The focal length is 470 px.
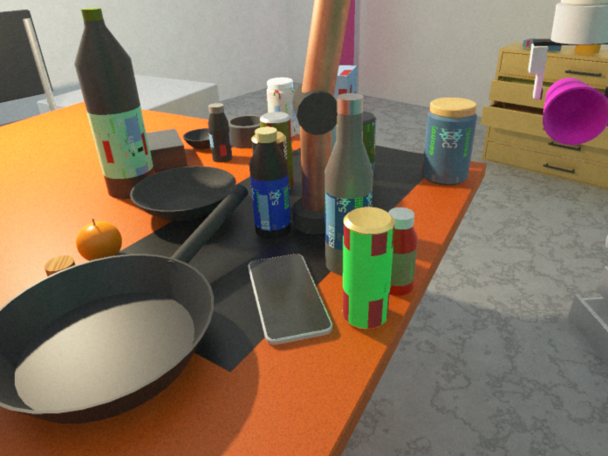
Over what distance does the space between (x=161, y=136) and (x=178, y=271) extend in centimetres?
49.4

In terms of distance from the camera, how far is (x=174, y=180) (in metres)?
0.85

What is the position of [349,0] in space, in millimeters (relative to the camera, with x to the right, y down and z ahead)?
(56, -282, 574)

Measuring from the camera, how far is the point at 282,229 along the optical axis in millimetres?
708

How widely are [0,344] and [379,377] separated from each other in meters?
0.40

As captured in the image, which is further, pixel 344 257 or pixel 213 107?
pixel 213 107

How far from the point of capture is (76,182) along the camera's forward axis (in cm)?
91.2

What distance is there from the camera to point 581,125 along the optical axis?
696 millimetres

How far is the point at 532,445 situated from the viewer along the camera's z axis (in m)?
1.09

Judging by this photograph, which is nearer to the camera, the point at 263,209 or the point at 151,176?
the point at 263,209

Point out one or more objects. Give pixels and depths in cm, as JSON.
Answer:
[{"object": "bottle", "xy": [219, 133], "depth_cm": 94.3}, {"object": "phone", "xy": [288, 300], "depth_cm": 57.2}, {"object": "box", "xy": [167, 150], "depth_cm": 93.1}]

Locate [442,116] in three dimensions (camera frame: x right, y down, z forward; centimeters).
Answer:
(23.5, -18.9, 79.1)

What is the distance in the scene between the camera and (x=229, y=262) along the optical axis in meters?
0.66

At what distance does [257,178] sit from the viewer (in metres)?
0.66

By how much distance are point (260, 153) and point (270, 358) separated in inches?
11.31

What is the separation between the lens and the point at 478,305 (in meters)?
1.51

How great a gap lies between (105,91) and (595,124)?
2.441 ft

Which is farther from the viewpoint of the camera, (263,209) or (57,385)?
(263,209)
